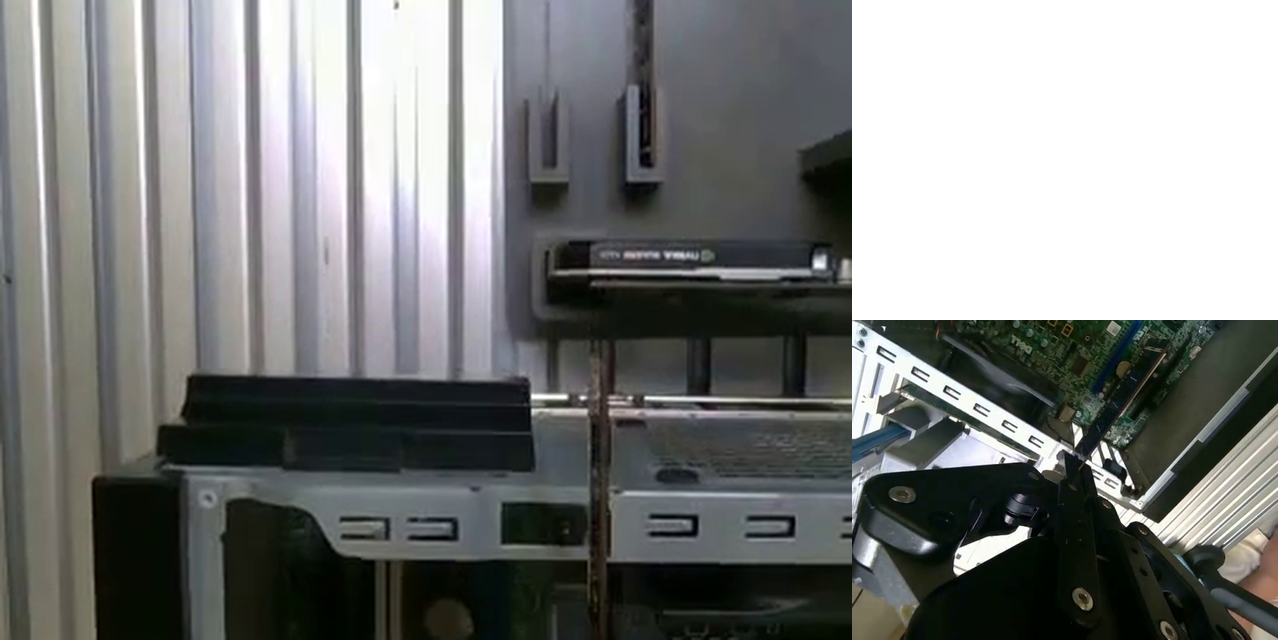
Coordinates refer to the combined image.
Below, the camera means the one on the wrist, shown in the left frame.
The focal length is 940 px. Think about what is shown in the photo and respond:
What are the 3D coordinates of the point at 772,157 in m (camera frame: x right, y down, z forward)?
(0.135, -0.064, 0.355)

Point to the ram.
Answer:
(600, 513)

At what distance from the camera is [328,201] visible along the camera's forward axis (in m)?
0.379

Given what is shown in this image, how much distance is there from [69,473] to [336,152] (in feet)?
0.554

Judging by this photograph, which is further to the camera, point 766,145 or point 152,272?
point 152,272

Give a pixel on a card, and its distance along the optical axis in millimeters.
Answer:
[720,263], 288 millimeters

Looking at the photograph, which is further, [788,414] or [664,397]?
[664,397]

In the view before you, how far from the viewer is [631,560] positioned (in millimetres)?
203

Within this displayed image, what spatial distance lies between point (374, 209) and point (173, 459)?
17.4 cm

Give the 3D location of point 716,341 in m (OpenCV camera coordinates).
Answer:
(0.117, 0.009, 0.368)

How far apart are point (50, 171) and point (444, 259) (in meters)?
0.159

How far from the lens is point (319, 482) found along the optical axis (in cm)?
21.2

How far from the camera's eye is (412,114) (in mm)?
376

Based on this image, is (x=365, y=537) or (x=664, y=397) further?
(x=664, y=397)

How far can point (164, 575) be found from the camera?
0.702 ft

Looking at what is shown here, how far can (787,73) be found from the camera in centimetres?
35.3

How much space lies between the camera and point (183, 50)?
0.382 metres

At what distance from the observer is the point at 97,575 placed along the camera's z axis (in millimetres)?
215

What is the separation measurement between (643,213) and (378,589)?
0.179 metres
